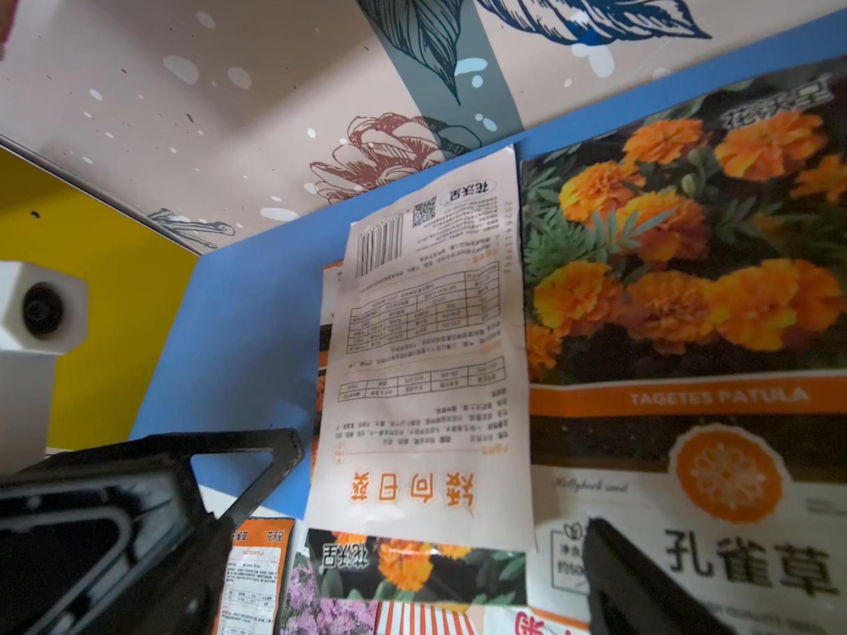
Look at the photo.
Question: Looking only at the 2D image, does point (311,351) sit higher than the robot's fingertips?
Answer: yes

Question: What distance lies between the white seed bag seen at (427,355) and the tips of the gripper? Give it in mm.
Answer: 90 millimetres

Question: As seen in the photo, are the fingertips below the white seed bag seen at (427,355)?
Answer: yes

